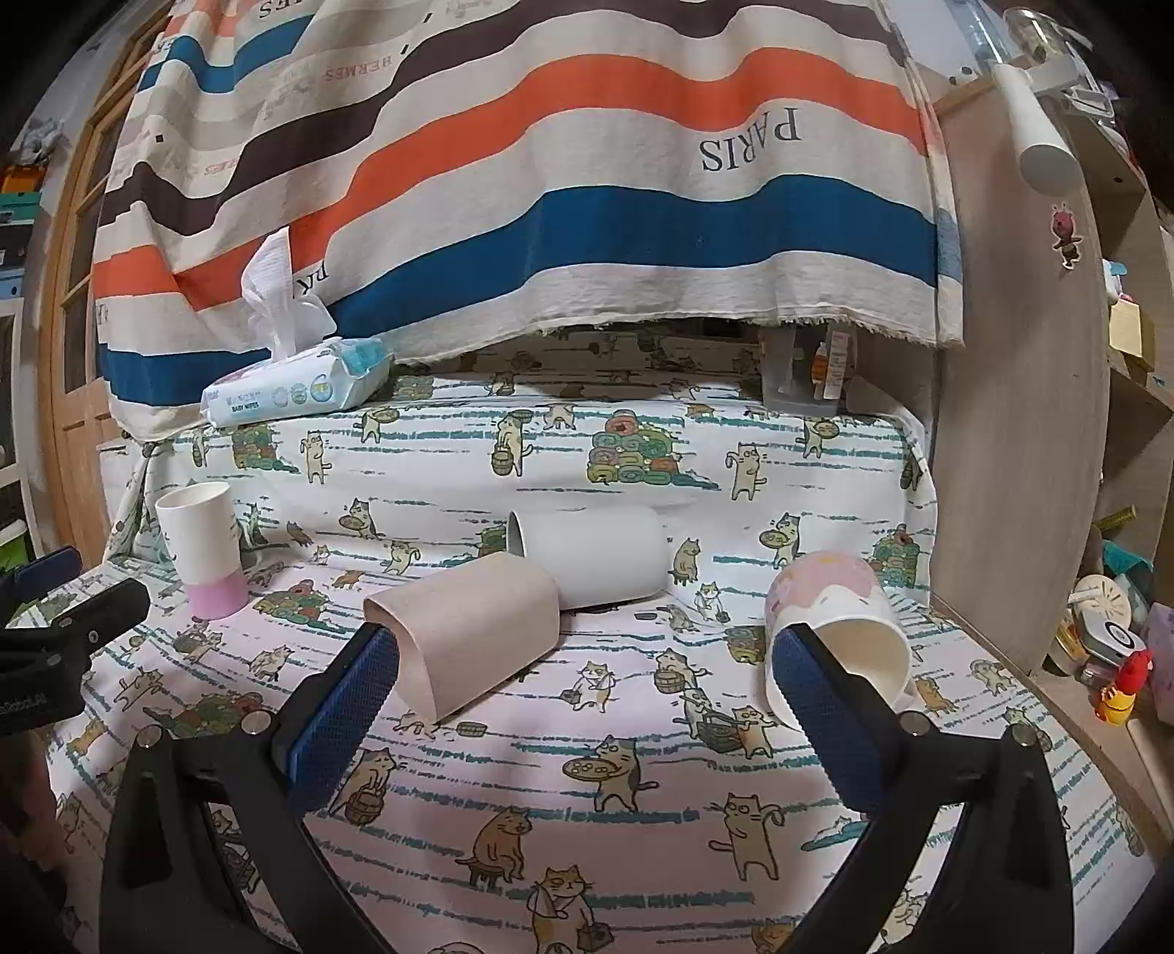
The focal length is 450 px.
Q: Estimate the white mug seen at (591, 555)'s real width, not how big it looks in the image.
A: 7.4 cm
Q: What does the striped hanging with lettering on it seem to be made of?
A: It seems to be made of woven fabric with a frayed lower edge.
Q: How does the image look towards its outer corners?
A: Dark and curved, like a wide-angle lens.
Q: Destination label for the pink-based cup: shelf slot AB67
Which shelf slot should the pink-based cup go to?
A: The pink-based cup should go to shelf slot AB67.
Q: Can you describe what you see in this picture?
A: Two gripper fingers with blue pads reach over a cat-patterned cloth holding several cups, some on their sides, with a pack of baby wipes and a striped fabric hanging behind.
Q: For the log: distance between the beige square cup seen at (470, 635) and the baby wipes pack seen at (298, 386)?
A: 30.6 cm
